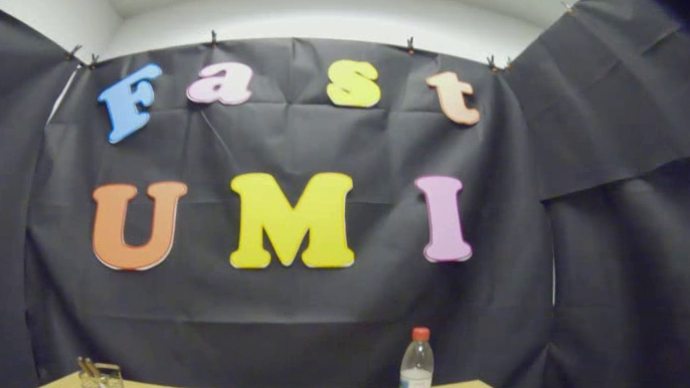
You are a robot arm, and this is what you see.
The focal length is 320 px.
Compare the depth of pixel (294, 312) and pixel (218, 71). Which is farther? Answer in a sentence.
Pixel (218, 71) is more distant.
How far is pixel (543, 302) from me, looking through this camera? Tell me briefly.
Estimated at 0.928 m.
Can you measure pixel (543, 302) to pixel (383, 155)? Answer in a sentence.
I'd say 0.807 m.
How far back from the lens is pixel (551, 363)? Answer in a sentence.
Its depth is about 0.828 m.
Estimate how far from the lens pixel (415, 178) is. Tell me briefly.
Approximately 1.051 m.
